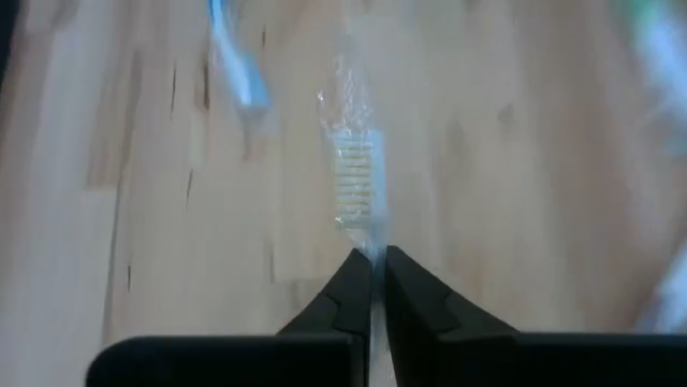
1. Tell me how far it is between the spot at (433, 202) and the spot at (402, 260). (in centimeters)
7.7 centimeters
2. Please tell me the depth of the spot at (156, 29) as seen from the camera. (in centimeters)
21.9 centimeters
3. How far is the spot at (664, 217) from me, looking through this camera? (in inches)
5.8 inches
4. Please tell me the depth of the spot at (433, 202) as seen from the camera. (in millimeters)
165 millimeters
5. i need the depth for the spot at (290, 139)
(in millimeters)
185 millimeters
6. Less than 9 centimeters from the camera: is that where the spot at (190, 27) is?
no
